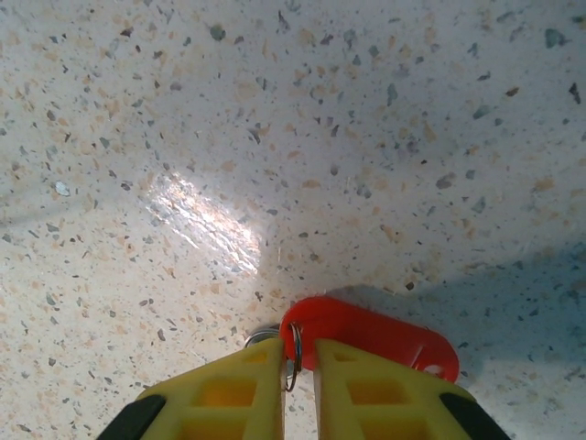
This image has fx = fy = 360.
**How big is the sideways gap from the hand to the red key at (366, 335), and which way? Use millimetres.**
Right 17 mm

